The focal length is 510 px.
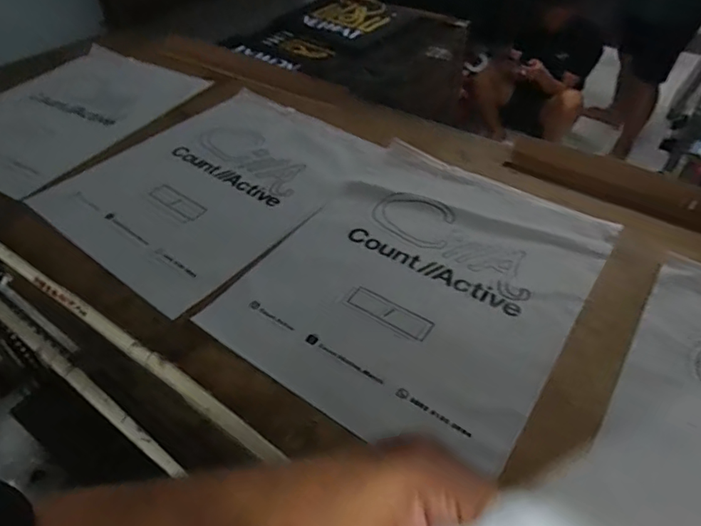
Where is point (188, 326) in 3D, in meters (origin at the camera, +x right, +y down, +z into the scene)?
(-0.142, 0.055, 0.436)

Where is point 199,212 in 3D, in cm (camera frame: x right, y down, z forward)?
(-17.0, -5.6, 55.9)

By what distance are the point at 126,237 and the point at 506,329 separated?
1.265ft

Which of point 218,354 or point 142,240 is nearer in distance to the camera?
point 218,354

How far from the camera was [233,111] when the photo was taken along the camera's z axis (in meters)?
0.699

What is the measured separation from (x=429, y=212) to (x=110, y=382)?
1.985 ft

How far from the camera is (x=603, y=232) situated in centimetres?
53.6

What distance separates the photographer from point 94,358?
824 millimetres

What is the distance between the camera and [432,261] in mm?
506

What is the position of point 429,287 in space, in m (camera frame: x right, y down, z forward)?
(0.073, 0.023, 0.482)

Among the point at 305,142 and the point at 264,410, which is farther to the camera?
the point at 305,142

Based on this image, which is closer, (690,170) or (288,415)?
(288,415)

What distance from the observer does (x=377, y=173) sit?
607 mm

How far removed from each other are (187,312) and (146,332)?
0.040 meters

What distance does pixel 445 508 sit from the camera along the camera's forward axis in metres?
0.201

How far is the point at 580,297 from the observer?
47.7cm

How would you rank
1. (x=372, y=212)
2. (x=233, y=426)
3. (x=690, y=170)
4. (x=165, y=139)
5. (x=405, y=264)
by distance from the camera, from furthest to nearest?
1. (x=690, y=170)
2. (x=165, y=139)
3. (x=372, y=212)
4. (x=405, y=264)
5. (x=233, y=426)

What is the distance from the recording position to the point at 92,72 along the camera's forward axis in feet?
2.742

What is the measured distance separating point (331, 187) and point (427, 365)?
0.831 feet

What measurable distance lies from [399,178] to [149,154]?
1.015ft

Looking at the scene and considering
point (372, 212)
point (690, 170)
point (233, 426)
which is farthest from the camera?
point (690, 170)

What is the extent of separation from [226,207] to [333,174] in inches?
5.21

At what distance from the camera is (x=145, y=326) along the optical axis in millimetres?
427
